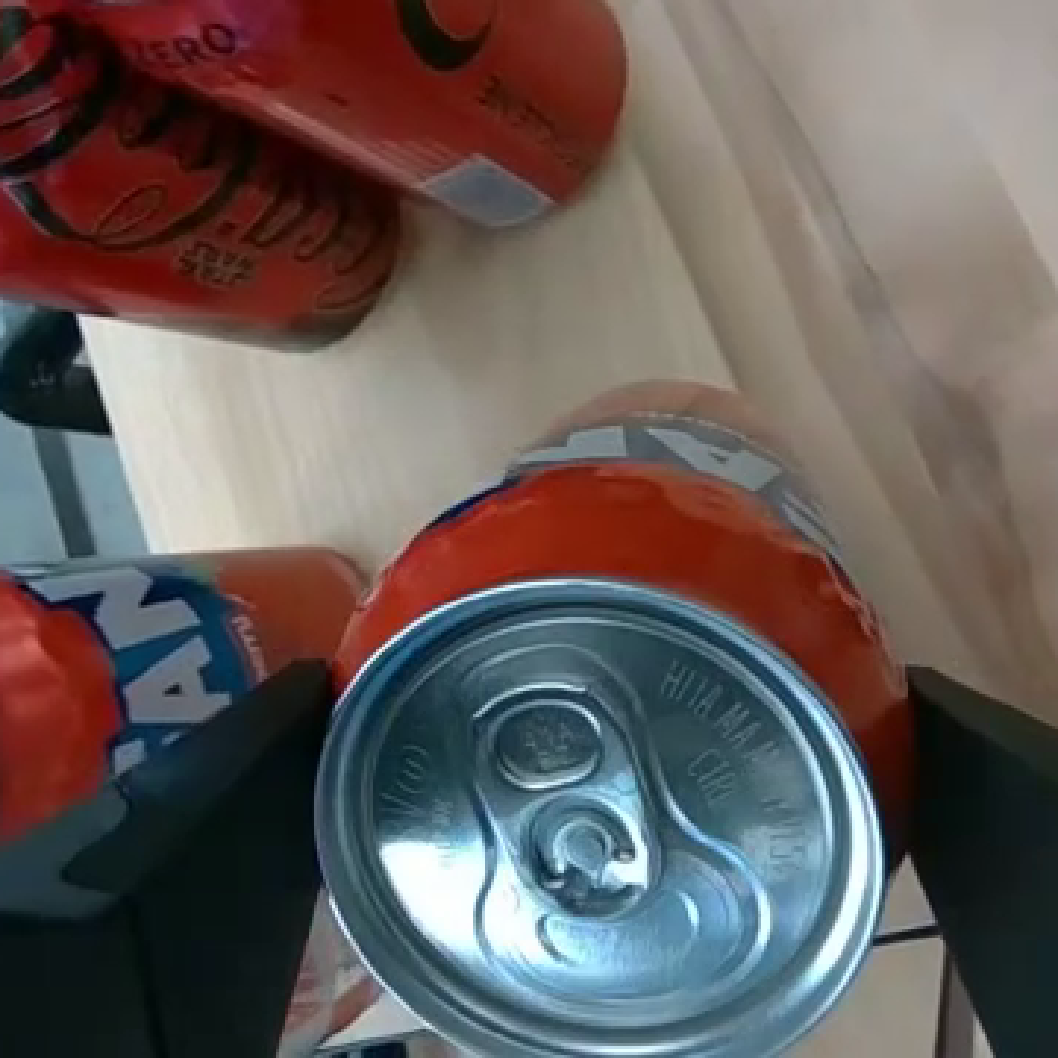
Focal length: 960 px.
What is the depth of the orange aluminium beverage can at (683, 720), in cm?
9.2
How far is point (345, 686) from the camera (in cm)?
9.4
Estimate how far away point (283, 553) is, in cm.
25.3
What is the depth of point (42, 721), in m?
0.166
